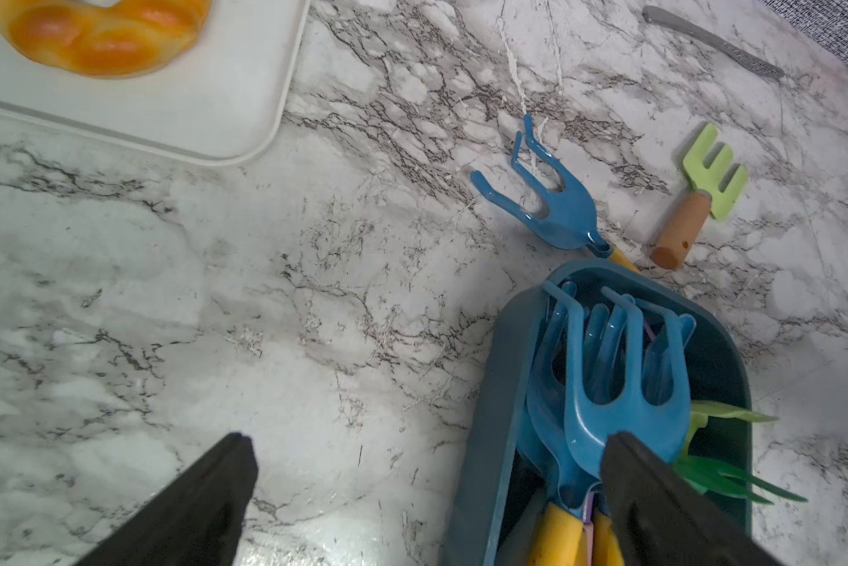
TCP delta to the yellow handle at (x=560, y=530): Right 6.5 cm; down 10.7 cm; forward 3.7 cm.
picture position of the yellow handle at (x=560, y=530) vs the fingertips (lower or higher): Lower.
